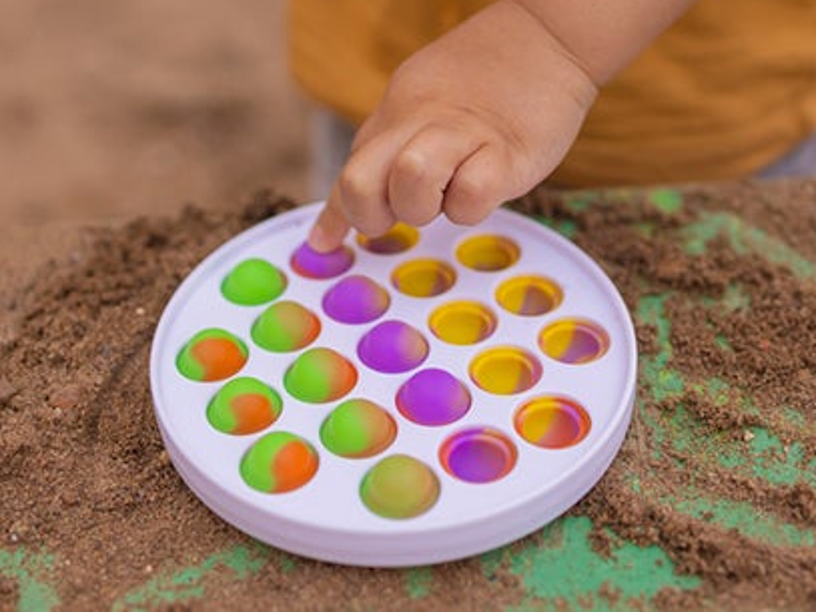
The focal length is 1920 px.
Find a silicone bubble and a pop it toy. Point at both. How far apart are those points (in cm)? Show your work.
Silicone bubble: pixel (399, 488), depth ≈ 47.5 cm
Pop it toy: pixel (391, 386), depth ≈ 50.9 cm
Offset in the image plane ≈ 2.2 cm
Depth offset = 50.9 − 47.5 = 3.4 cm
Total distance = √(offset in the image plane² + depth offset²) = √(2.2² + 3.4²) = 4.0 cm
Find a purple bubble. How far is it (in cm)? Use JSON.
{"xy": [393, 348], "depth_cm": 51.7}
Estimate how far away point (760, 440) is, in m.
0.51
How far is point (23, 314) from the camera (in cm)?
55.6
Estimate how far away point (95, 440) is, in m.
0.51
